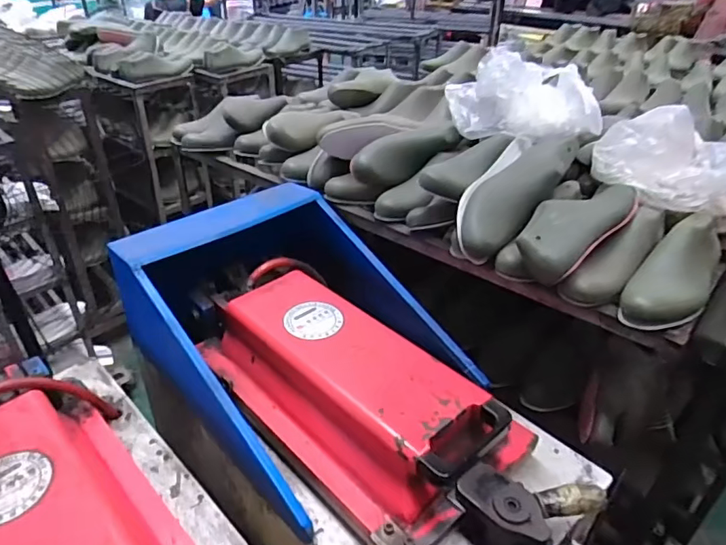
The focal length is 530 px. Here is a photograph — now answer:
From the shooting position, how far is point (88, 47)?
2064 mm

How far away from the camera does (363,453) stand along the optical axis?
717 mm

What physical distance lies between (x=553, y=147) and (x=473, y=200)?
0.17 meters

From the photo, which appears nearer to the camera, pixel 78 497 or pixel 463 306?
pixel 78 497

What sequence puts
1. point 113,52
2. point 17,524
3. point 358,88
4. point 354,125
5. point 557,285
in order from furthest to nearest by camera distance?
1. point 113,52
2. point 358,88
3. point 354,125
4. point 557,285
5. point 17,524

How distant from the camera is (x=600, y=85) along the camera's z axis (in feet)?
5.50

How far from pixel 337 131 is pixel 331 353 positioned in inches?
19.14

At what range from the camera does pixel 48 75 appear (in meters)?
1.78

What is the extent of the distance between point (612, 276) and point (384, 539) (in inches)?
19.07

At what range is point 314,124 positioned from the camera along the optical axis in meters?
1.09

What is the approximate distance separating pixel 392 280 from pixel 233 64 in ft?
4.94

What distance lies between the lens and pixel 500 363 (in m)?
1.07

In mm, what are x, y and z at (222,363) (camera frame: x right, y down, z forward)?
(-239, 153, 878)

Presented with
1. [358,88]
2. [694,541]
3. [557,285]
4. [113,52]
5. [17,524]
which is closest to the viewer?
[17,524]

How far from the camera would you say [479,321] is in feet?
3.57

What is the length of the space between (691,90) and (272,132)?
3.972ft

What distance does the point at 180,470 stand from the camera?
0.76 metres

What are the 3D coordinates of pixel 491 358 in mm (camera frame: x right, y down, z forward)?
(253, 171, 1079)

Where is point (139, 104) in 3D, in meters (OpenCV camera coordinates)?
(-0.806, -0.604, 1.839)

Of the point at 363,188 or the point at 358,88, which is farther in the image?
the point at 358,88

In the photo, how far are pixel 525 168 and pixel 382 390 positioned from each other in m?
0.43

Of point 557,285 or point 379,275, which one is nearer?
point 557,285

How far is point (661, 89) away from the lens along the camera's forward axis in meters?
1.60
